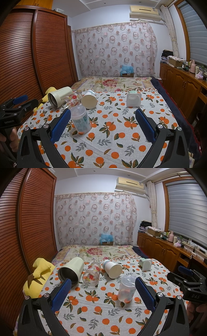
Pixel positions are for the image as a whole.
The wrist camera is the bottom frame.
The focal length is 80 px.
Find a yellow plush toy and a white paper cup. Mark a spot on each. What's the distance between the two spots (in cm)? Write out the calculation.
Yellow plush toy: at (37, 275), depth ≈ 39.3 cm
White paper cup: at (113, 269), depth ≈ 32.5 cm
Difference across the image ≈ 49.7 cm
Depth difference = 39.3 − 32.5 = 6.8 cm
Straight-line distance = √(difference across the image² + depth difference²) = √(49.7² + 6.8²) = 50.2 cm
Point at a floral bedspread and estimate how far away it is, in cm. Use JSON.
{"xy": [95, 252], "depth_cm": 130.7}
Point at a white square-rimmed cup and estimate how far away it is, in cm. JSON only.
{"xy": [145, 264], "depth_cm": 37.9}
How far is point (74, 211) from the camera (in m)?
1.790
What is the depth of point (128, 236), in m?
2.211
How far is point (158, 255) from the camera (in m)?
1.412
